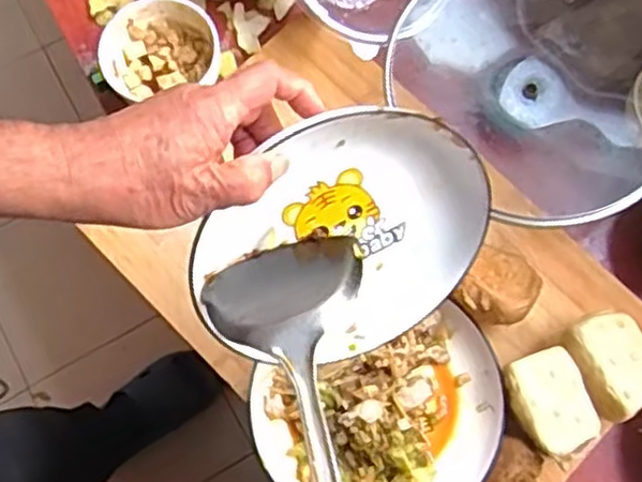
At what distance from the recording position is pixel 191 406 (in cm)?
134.9

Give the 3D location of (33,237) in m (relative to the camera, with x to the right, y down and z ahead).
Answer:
(-0.543, -0.007, 1.461)

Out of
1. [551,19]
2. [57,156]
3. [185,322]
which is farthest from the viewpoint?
[551,19]

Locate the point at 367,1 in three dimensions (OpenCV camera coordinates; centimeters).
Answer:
(4.6, -23.9, 75.6)

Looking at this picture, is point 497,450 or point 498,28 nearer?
point 497,450

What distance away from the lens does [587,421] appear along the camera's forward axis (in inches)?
23.03

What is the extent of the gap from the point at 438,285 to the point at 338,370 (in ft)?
0.413

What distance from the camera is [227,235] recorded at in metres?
0.473

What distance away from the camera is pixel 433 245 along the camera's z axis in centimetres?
54.6

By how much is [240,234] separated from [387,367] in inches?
7.93

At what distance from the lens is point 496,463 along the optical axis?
0.604 meters

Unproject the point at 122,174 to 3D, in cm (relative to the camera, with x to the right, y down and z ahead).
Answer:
(-10.1, -3.4, 39.0)

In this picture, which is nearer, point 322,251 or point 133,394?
point 322,251

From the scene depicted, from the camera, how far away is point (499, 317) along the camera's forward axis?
61.5 centimetres

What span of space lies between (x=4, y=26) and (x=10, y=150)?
1487 mm

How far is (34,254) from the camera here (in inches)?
57.54

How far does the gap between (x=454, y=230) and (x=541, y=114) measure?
0.207 metres

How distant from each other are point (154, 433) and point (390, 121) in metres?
1.034

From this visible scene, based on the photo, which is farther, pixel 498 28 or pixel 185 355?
pixel 185 355

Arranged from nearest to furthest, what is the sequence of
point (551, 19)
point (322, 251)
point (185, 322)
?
point (322, 251), point (185, 322), point (551, 19)

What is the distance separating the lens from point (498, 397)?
62.5cm

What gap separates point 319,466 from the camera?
0.375 meters

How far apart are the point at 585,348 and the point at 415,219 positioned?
19.0 centimetres
